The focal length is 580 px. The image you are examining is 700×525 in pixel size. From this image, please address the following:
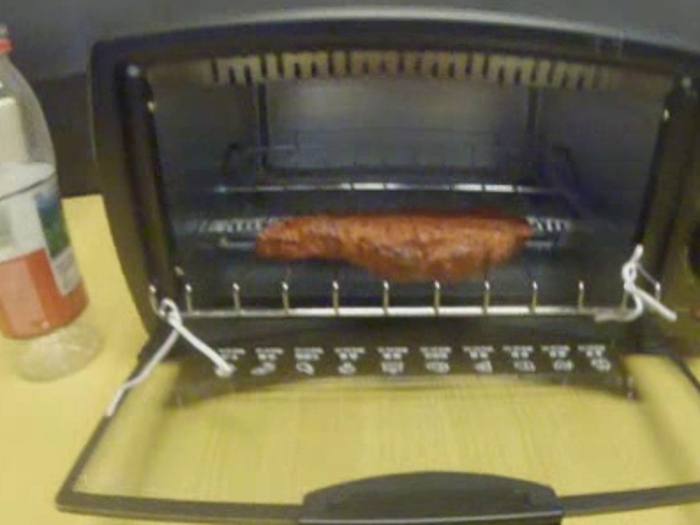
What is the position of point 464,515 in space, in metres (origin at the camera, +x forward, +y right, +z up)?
(0.154, 0.034, -0.087)

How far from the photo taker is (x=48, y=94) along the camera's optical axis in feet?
1.776

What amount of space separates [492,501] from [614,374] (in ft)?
0.482

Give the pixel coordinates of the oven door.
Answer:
[417,460]

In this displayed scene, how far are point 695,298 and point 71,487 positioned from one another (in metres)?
0.305

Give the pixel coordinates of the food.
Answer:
(394, 240)

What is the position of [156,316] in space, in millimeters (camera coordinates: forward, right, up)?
(295, -107, -30)

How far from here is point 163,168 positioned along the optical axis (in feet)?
0.884

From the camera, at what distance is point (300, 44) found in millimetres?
220

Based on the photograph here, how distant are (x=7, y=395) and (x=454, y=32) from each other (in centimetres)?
32.8

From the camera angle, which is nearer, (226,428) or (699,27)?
(226,428)

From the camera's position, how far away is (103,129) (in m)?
0.244

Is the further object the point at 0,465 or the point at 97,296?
the point at 97,296

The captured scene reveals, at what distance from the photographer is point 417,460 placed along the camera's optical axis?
0.752ft

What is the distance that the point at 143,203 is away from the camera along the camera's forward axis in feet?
0.888

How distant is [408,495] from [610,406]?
5.48 inches

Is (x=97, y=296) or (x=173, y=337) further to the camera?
(x=97, y=296)

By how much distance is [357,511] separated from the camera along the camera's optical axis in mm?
158

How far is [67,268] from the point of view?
0.303 m
